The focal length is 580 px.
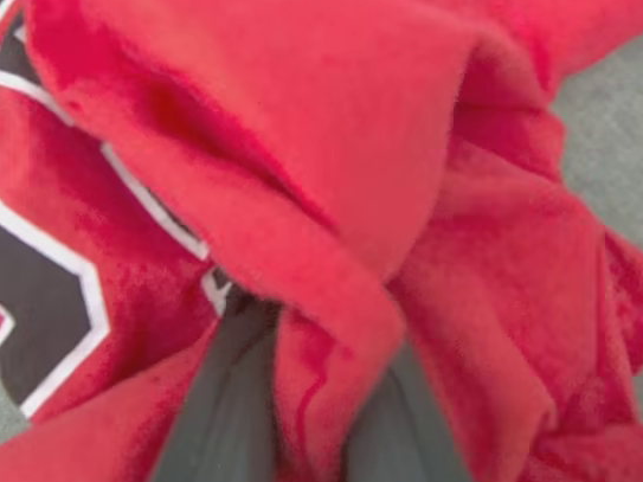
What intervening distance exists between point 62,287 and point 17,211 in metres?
0.014

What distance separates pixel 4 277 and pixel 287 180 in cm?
5.4

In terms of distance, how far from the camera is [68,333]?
9.4 cm

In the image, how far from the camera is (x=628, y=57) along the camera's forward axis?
141 mm

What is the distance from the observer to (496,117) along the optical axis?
0.124 m

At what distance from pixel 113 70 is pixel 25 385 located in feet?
0.183

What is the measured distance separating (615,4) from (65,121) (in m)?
0.114

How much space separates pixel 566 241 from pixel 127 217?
0.271 ft

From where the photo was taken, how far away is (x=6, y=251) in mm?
93

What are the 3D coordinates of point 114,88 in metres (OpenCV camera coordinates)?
(-0.032, -0.024, 0.086)

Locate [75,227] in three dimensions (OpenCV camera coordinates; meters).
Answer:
(-0.040, -0.002, 0.093)

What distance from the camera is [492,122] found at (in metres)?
0.124

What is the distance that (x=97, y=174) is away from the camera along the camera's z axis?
97mm

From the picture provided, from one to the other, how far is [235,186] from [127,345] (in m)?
0.036

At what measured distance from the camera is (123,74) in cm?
8.7

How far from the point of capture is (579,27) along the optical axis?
0.124 m

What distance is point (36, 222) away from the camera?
0.091m

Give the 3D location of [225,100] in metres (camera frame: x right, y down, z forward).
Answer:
(-0.013, -0.019, 0.076)
